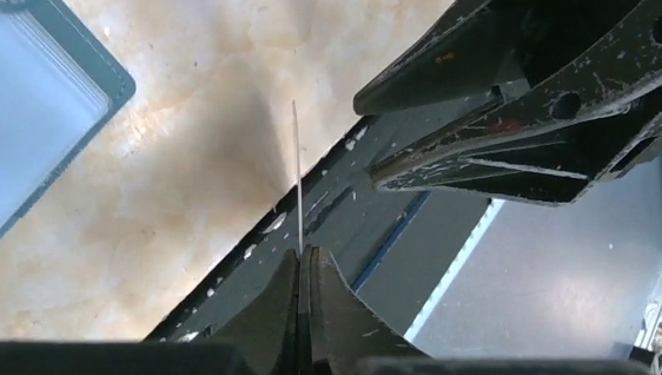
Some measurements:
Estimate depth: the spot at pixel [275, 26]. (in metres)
Approximately 0.217 m

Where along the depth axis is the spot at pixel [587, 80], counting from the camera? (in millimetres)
Approximately 152 mm

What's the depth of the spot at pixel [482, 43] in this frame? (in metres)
Approximately 0.197 m

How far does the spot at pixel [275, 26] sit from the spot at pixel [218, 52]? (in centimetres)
Approximately 3.2 cm

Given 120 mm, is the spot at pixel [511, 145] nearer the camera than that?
Nope

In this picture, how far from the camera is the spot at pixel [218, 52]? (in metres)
Approximately 0.199 m

